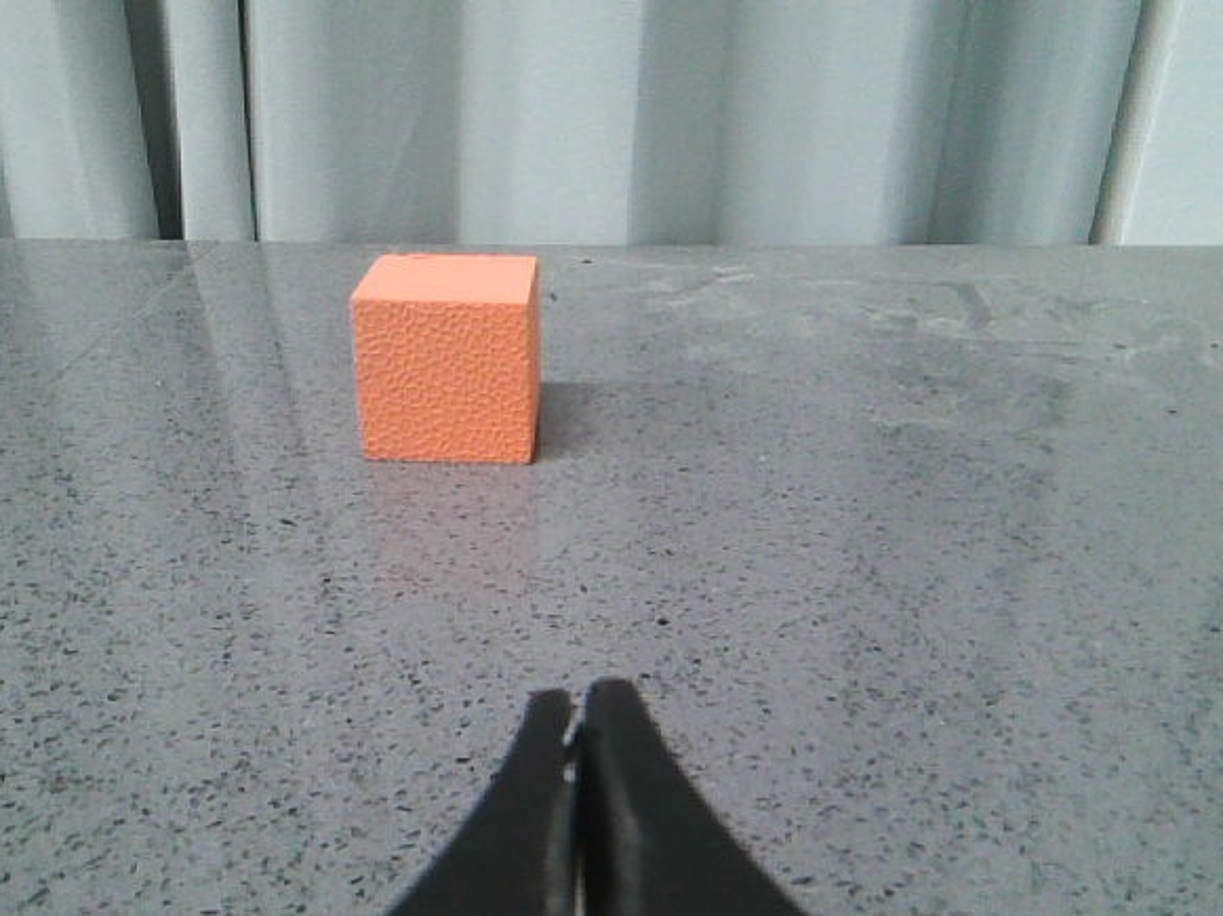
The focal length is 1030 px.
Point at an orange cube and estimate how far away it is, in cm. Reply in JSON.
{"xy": [445, 325], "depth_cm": 34.4}
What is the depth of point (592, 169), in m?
0.636
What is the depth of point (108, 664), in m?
0.261
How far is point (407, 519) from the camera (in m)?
0.331
